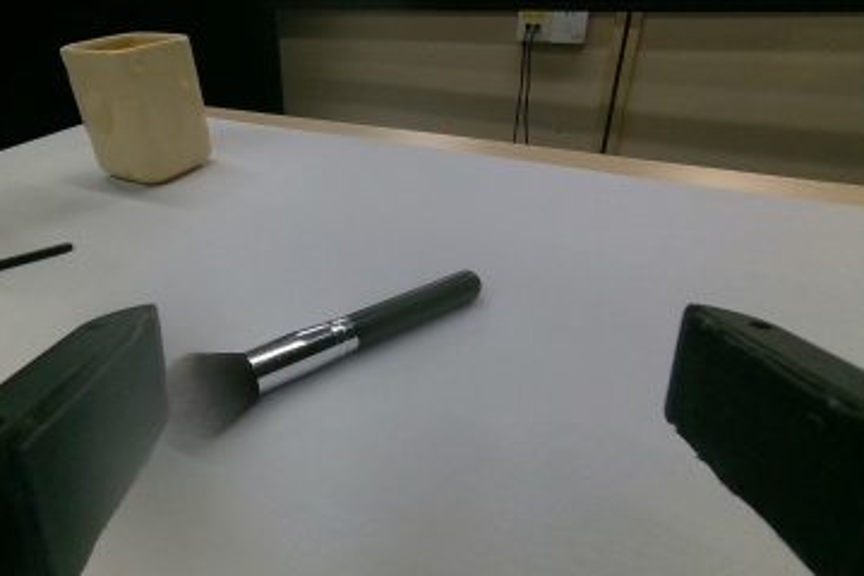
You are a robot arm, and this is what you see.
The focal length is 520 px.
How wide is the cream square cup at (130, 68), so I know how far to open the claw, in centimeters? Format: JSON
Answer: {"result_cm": 9.8}
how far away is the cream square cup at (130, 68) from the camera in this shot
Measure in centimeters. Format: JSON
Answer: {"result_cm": 39.2}
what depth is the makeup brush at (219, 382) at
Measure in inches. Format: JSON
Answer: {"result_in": 8.3}
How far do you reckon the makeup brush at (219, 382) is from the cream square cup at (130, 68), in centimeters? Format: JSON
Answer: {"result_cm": 29.8}
